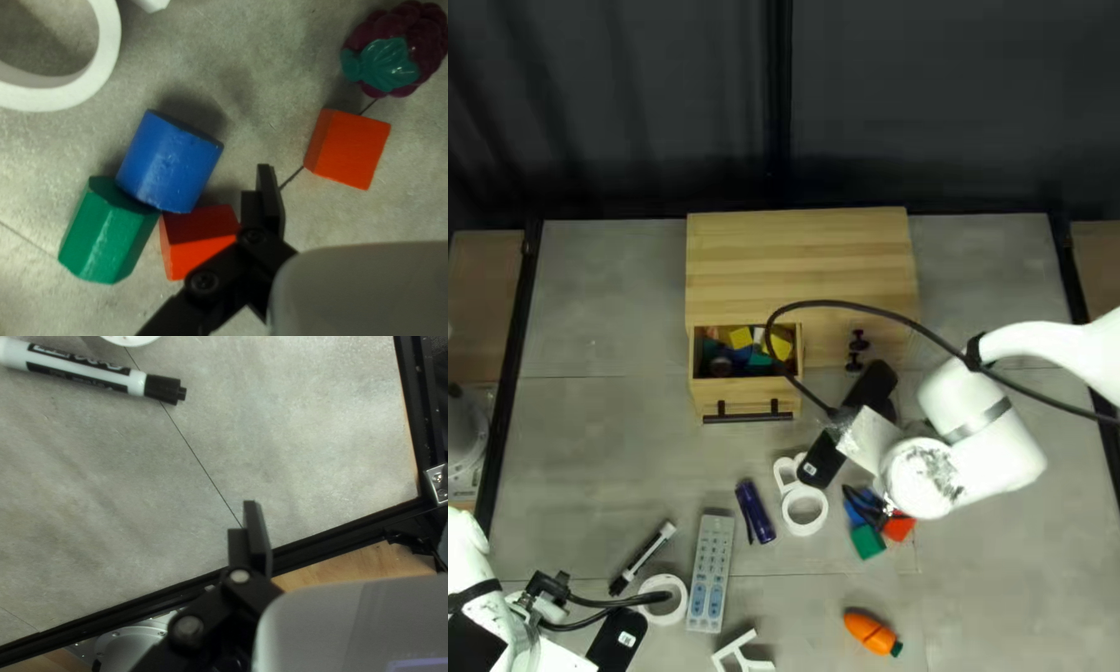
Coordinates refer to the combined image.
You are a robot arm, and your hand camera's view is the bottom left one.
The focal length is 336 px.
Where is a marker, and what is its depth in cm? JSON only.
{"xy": [92, 373], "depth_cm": 20.9}
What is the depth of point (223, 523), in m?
0.307
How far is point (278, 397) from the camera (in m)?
0.241
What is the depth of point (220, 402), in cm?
24.1
